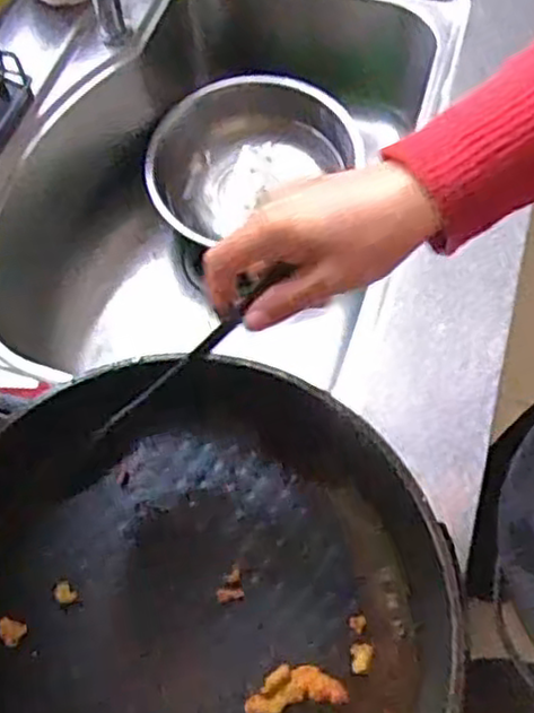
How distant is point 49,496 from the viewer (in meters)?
0.509

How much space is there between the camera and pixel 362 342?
2.093 feet

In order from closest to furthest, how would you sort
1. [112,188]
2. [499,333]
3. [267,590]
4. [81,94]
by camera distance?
[267,590], [499,333], [81,94], [112,188]

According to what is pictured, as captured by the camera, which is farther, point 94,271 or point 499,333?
point 94,271

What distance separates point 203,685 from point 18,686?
0.109 m

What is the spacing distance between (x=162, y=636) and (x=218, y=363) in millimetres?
173

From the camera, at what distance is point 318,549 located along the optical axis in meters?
0.518

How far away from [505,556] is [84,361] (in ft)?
1.727

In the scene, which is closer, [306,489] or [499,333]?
[306,489]

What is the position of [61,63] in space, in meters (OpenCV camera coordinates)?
(-0.214, -0.304, 0.790)

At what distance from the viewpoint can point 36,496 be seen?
0.507 metres

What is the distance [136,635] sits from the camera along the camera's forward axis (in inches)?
19.70

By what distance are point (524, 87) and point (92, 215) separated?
1.927ft

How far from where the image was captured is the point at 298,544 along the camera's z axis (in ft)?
1.707

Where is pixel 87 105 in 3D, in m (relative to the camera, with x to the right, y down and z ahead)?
(-0.185, -0.259, 0.788)

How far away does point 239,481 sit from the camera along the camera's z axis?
0.531m

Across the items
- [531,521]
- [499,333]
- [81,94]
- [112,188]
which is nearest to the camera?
[531,521]

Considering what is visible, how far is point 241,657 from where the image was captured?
49.5 cm

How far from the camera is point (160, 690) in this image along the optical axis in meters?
0.488

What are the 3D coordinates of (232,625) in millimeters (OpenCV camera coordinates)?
(-22, 166, 503)

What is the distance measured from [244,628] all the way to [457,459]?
0.198 m

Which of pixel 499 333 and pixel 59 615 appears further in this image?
pixel 499 333

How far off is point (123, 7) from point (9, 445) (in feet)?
1.682
